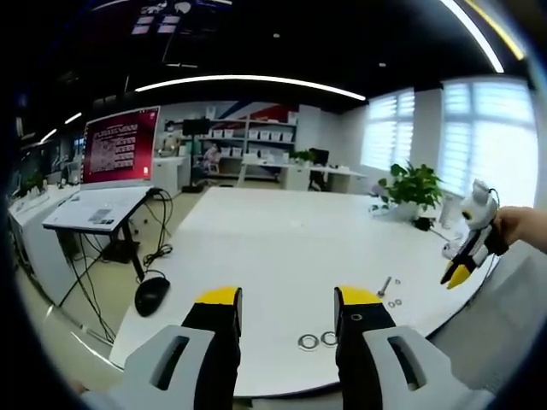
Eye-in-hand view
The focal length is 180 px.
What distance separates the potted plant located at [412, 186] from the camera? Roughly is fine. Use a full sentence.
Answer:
The potted plant located at [412, 186] has a depth from the camera of 3 ft.
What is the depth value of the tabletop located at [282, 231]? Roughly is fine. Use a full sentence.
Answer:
The picture puts the tabletop located at [282, 231] at a depth of 2 ft.
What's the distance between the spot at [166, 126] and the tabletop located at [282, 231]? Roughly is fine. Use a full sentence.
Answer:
The distance separating the spot at [166, 126] and the tabletop located at [282, 231] is roughly 20 ft.
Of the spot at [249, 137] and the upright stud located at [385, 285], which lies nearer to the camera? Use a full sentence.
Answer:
The nearer to the camera, of the spot at [249, 137] and the upright stud located at [385, 285], is the upright stud located at [385, 285].
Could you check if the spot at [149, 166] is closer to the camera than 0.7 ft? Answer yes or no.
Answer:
No.
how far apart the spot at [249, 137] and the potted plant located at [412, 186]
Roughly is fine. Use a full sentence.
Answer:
As the crow flies, the spot at [249, 137] to the potted plant located at [412, 186] is 18 ft.
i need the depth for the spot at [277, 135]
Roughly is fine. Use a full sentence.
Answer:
Measured from the camera, the spot at [277, 135] is 18 ft away.
